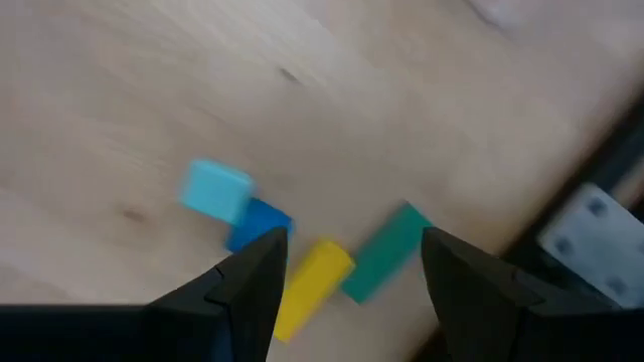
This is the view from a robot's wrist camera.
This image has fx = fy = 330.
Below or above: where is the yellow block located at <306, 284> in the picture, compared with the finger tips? The yellow block located at <306, 284> appears below the finger tips in the picture.
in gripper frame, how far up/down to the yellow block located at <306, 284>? The gripper should go 8.4 centimeters down.
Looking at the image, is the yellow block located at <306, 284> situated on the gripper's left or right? Going by the photo, left.
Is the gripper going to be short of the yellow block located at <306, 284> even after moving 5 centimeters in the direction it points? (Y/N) Y
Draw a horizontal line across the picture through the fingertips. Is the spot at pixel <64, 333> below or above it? In the picture, the spot at pixel <64, 333> is below the fingertips.
